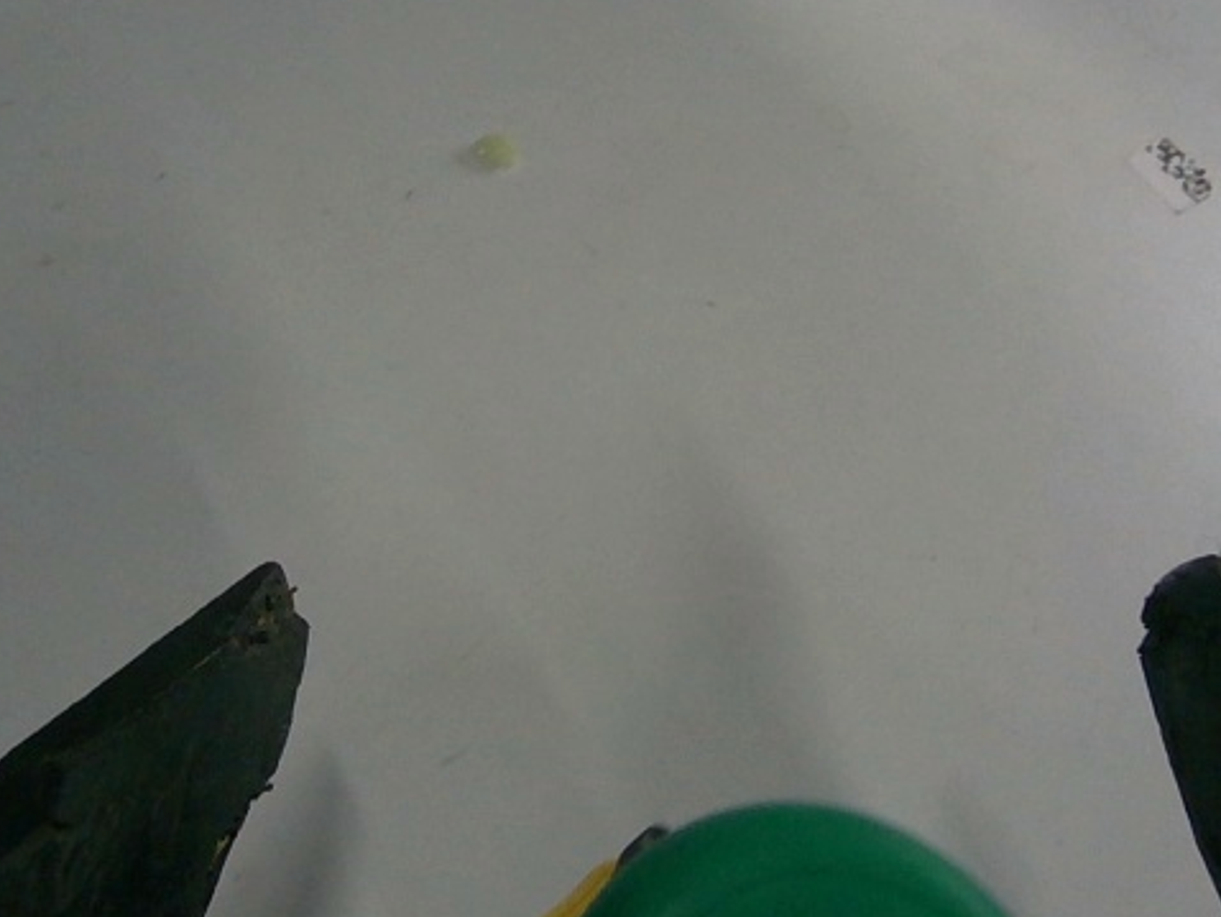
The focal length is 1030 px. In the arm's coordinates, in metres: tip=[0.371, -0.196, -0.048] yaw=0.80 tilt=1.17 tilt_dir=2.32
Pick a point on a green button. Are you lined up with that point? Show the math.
Green button: at (818, 890)
Going straight down, the gripper lands at: (635, 772)
Gap right in the image ≈ 0.002 m
Gap up in the image ≈ -0.028 m
Image right, in the arm's axes = (cos(yaw), sin(yaw)) = (cos(0.80), sin(0.80)) = (0.697, 0.717)
Image up, in the arm's axes = (-sin(yaw), cos(yaw)) = (-0.717, 0.697)
Move = gap right · image right + gap up · image up = 0.002 · (0.697, 0.717) + (-0.028) · (-0.717, 0.697) = (0.021, -0.018) m
New position = tip + move = (0.371, -0.196) + (0.021, -0.018) = (0.392, -0.214) m
Length of the move = √(0.021² + (-0.018)²) = 0.028 m
Lined up (within 0.02 m)? 0.028 ≥ 0.02, so no
